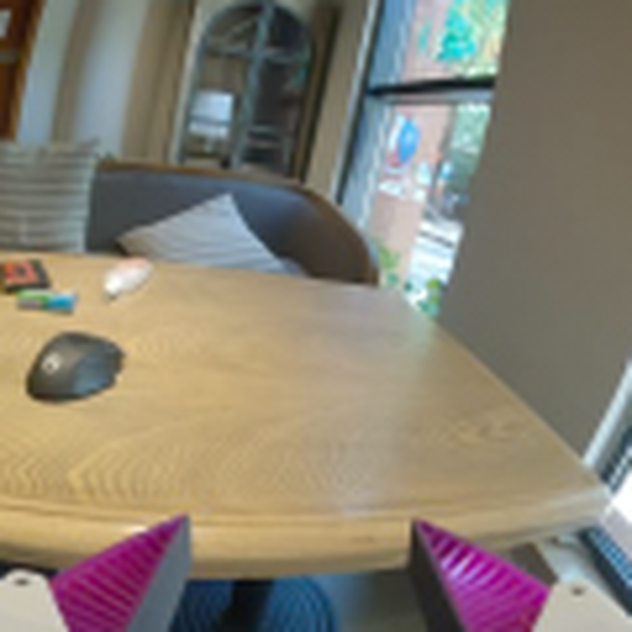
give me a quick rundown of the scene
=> A light wood table has a dark computer mouse and a few small items on its left side. Behind it is a curved grey bench seat with striped cushions, and an arched glass-door cabinet stands further back. There's a window to the right of the bench, next to a plain wall.
How far is the mouse at (76, 366) to the spot at (445, 366)? (Unit: inches) Answer in a sentence.
=> The segment joining the mouse at (76, 366) and the spot at (445, 366) has a length of 19.4in.
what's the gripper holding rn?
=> Nothing, the jaws are open and empty.
Distance from camera to the mouse at (76, 366): does it exceed 7in?
=> yep
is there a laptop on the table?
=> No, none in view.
